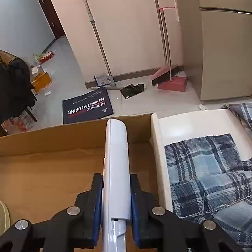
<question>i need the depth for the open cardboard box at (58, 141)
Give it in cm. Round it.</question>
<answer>17 cm</answer>
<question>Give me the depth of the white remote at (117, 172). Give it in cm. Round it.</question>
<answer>10 cm</answer>
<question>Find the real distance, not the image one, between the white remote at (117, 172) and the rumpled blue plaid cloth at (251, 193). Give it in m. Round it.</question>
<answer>0.11 m</answer>
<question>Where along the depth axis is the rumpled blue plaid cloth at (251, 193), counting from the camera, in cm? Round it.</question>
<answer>10 cm</answer>
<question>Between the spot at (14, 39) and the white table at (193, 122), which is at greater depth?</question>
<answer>the spot at (14, 39)</answer>
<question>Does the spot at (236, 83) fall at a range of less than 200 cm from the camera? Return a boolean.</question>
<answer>true</answer>
